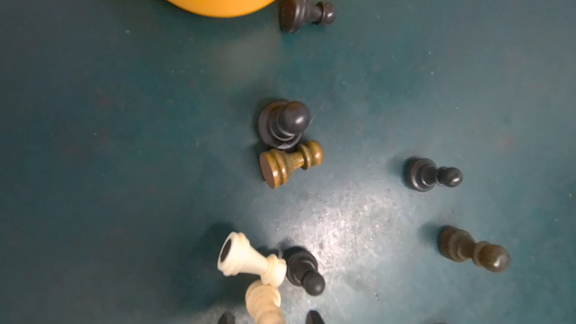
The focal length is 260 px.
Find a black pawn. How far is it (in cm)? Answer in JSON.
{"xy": [304, 271], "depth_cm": 11.2}
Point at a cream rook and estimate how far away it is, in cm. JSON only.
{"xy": [248, 258], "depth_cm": 10.7}
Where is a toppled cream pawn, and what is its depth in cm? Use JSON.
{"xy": [265, 313], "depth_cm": 10.2}
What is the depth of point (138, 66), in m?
0.11
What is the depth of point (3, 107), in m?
0.10
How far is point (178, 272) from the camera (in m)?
0.12
